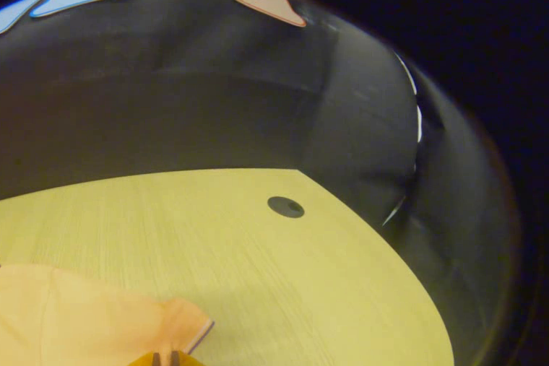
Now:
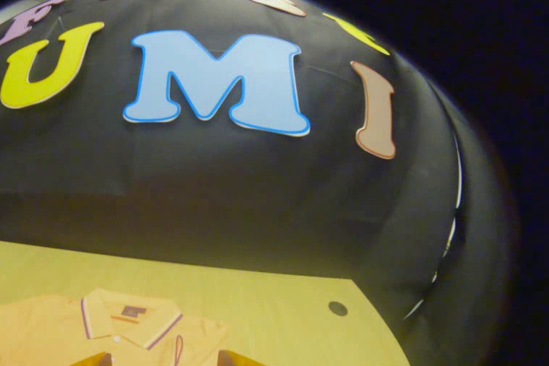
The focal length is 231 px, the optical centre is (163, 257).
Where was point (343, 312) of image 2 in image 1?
[296, 211]
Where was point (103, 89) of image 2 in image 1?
out of view
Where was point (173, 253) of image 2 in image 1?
[7, 181]
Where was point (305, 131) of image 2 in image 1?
out of view
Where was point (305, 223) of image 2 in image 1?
[186, 85]
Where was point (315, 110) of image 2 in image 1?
out of view
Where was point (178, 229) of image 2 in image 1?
out of view
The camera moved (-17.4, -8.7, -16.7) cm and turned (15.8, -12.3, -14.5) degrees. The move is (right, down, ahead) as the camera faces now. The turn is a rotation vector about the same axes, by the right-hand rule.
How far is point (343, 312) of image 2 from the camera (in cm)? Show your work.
Same point in image 1: (296, 211)
Lens distortion: too large to triangulate
Depth by eye ≈ 39.0 cm
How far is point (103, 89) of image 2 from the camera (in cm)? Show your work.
Same point in image 1: out of view, so can't triangulate
Depth by eye ≈ 33.3 cm
